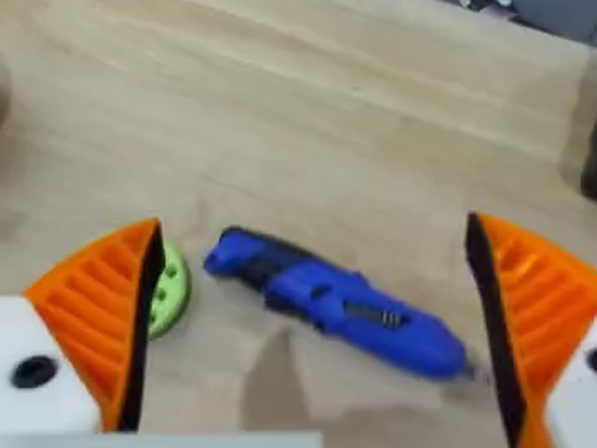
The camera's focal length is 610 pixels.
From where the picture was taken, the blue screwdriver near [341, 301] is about 44.4 centimetres away.
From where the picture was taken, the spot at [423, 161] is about 52.5 centimetres away.
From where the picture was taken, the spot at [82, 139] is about 52.2 centimetres away.
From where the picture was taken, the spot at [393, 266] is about 49.6 centimetres away.
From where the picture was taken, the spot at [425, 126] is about 53.5 centimetres away.
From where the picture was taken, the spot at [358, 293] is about 44.7 centimetres away.
